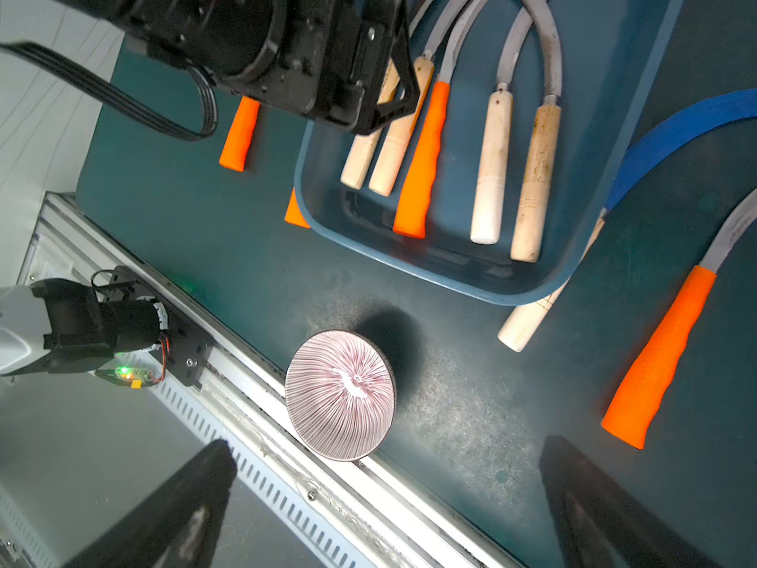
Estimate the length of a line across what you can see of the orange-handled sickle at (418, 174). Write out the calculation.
Physical span ≈ 14.3 cm
Opposite edges: (408, 235), (435, 84)
Span in pixels = √((435 - 408)² + (235 - 84)²) = 153 px
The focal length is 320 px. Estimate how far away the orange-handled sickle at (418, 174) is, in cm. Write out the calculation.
Depth = focal length × physical span / span in pixels = 320 × 14.3 / 153 = 29.9 cm
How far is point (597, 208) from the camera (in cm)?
22.3
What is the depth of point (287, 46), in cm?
15.6
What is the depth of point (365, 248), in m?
0.275
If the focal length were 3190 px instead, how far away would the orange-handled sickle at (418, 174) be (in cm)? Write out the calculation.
Depth = focal length × physical span / span in pixels = 3190 × 14.3 / 153 = 298.2 cm
